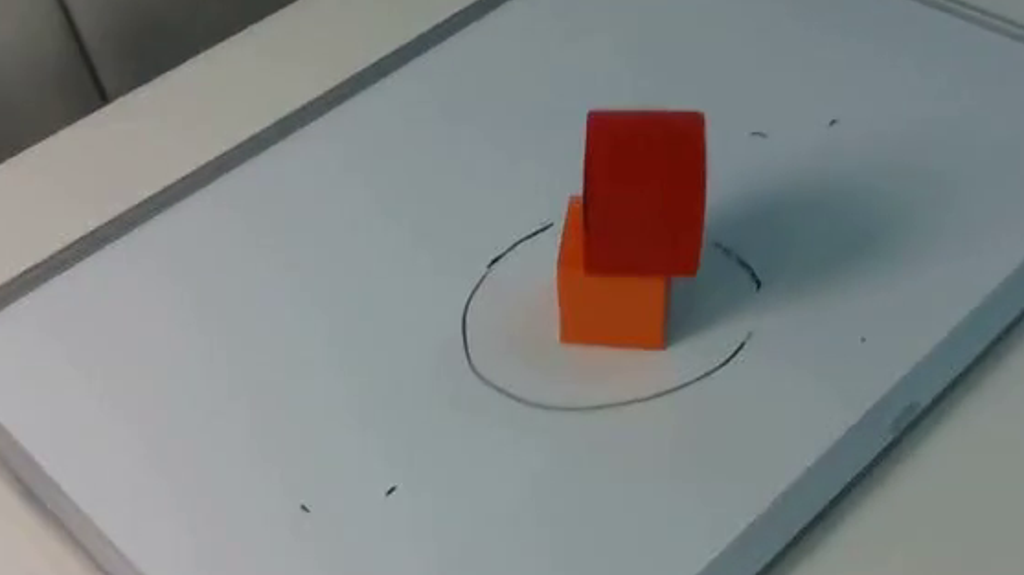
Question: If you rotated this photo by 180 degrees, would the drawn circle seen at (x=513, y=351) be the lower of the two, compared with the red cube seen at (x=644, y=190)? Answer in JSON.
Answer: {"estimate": "no"}

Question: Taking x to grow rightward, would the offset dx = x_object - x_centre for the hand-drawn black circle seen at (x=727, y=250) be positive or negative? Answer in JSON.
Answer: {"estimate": "positive"}

